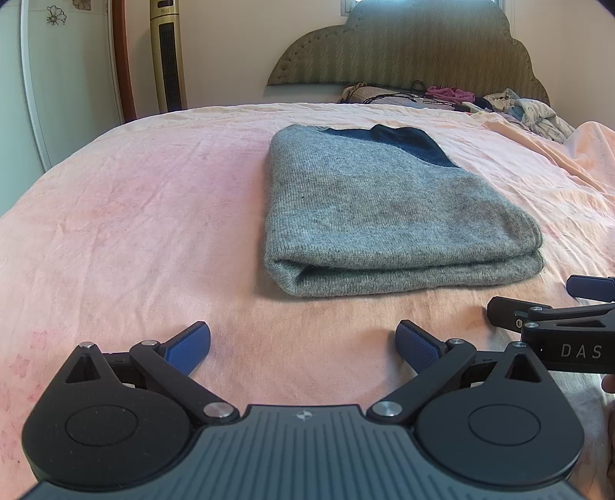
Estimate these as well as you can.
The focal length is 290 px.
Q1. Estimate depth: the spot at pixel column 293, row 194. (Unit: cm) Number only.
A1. 19.7

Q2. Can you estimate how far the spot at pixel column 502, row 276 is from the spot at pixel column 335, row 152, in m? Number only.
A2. 0.168

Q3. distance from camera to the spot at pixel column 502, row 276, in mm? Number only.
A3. 169

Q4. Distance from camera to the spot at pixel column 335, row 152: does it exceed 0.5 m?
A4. nope

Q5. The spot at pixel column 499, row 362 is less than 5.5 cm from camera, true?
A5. nope

